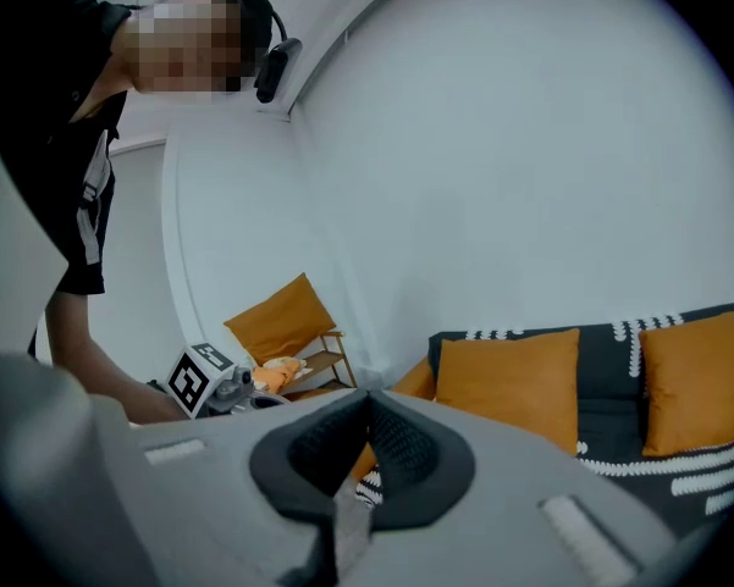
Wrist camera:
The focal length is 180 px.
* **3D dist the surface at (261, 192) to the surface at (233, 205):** 9 inches
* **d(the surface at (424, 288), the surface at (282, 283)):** 33 inches
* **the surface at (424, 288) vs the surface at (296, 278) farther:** the surface at (296, 278)
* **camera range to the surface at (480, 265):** 27 inches
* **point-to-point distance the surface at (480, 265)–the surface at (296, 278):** 38 inches
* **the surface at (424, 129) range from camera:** 27 inches
